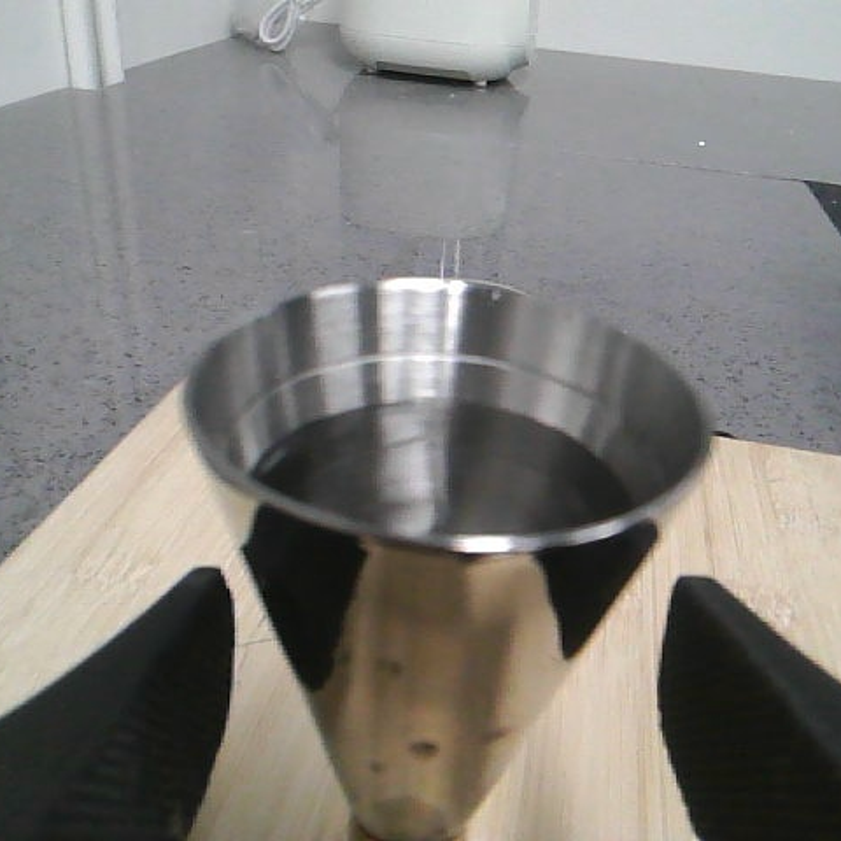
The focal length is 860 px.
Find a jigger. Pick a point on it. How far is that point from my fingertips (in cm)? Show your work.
Where the fingertips would meet: pixel (451, 631), depth ≈ 11.6 cm
Jigger: pixel (447, 463), depth ≈ 12.7 cm
Ahead = object depth - fingertip depth = 12.7 - 11.6 = 1.1 cm
Right of the fingertips ≈ -0.1 cm
Down from the fingertips ≈ -2.2 cm
Total distance = √(ahead² + right² + down²) = √(1.1² + (-0.1)² + (-2.2)²) = 2.5 cm
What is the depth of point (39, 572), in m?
0.208
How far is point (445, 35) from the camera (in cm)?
87.7
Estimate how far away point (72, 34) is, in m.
0.728
